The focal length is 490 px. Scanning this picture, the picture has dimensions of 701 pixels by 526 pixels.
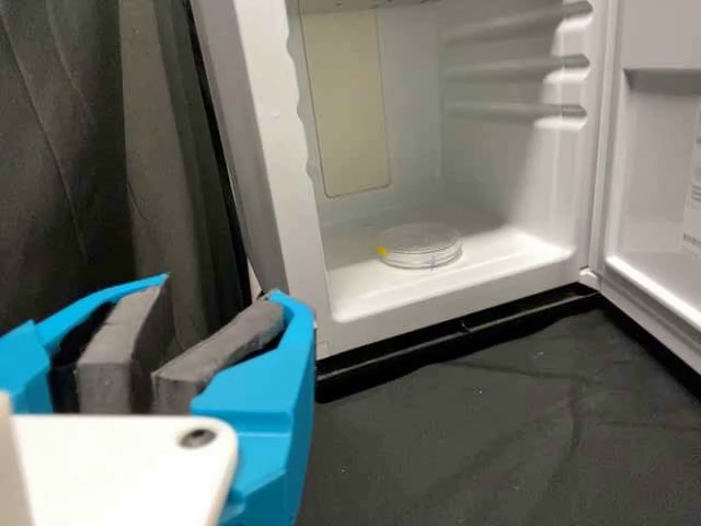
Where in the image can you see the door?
(663, 186)

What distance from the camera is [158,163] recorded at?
24.16 inches

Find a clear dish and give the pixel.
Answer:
[418,247]

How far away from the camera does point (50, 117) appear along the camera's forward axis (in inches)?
21.64

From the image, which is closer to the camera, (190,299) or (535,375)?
(535,375)

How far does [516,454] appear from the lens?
0.350 meters

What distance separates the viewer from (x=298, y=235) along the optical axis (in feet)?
1.084

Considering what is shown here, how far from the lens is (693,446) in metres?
0.328

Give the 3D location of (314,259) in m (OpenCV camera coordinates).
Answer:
(-0.022, 0.000, 0.337)

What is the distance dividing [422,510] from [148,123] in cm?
51.0

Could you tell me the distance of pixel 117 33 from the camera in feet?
1.834

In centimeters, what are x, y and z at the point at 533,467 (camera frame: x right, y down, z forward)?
(12.7, 14.2, 33.9)

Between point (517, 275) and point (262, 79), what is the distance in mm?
242

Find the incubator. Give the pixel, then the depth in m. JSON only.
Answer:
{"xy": [290, 209], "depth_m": 0.324}

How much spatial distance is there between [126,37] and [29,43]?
98mm

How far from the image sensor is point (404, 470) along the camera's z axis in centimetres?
35.5

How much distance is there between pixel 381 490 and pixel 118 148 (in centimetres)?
49.7

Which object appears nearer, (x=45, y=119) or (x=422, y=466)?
(x=422, y=466)

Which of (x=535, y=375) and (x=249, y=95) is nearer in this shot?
(x=249, y=95)

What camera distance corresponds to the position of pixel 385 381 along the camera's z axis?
423mm
